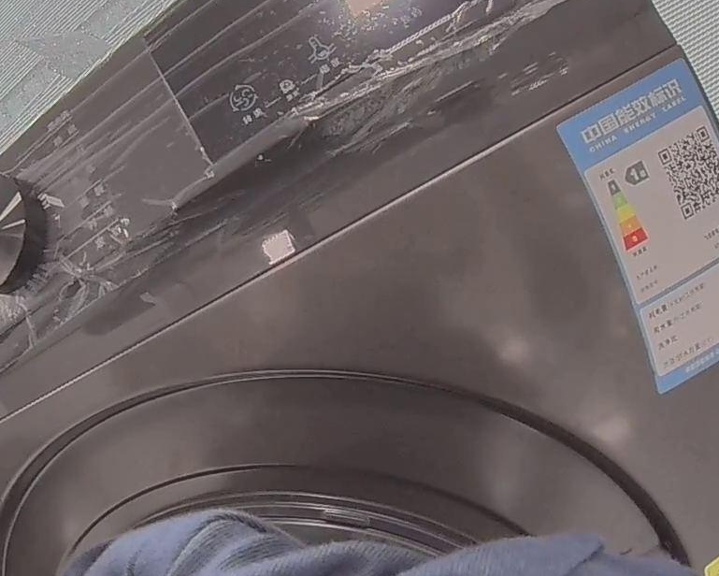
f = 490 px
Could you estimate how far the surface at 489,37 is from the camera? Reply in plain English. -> From where the picture was taken, the surface at 489,37 is about 17.3 cm away.
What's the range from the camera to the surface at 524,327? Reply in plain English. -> The distance from the camera to the surface at 524,327 is 19.3 cm.
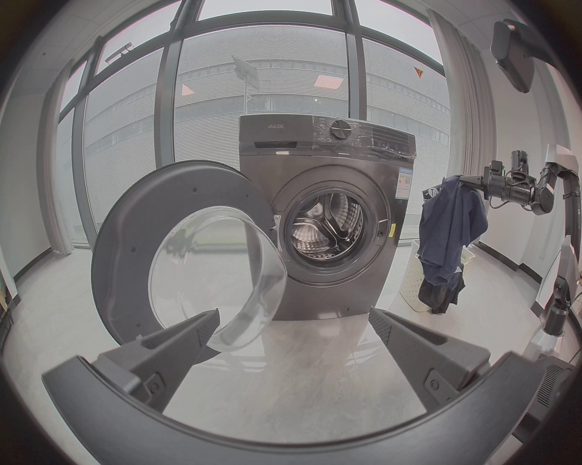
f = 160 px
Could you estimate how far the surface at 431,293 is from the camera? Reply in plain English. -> From where the picture was taken, the surface at 431,293 is about 55.5 cm away.
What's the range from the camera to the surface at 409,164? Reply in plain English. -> The distance from the camera to the surface at 409,164 is 43.7 cm.
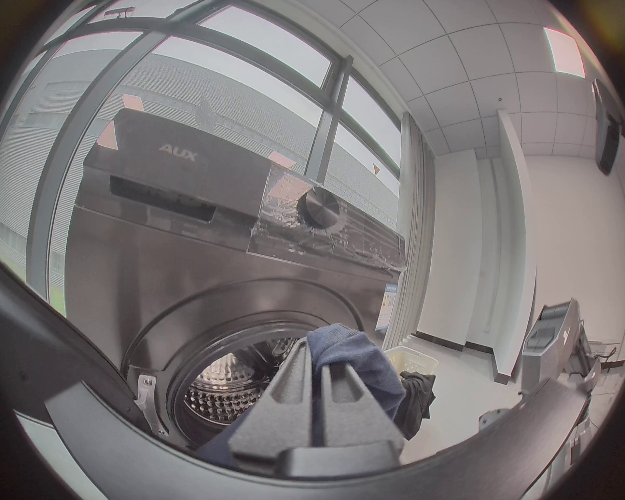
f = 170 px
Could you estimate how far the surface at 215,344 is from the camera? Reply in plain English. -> From where the picture was taken, the surface at 215,344 is about 17.1 cm away.
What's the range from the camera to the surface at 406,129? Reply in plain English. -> The distance from the camera to the surface at 406,129 is 169.8 cm.
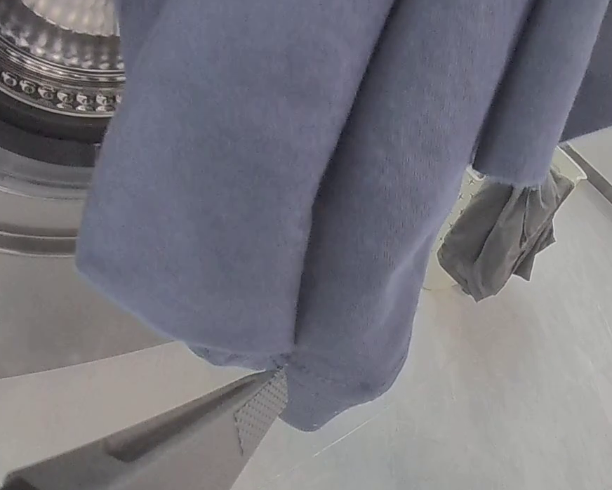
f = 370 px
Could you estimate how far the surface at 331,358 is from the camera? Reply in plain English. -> From where the picture was taken, the surface at 331,358 is about 11.3 cm away.
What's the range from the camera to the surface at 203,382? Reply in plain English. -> The distance from the camera to the surface at 203,382 is 52.2 cm.
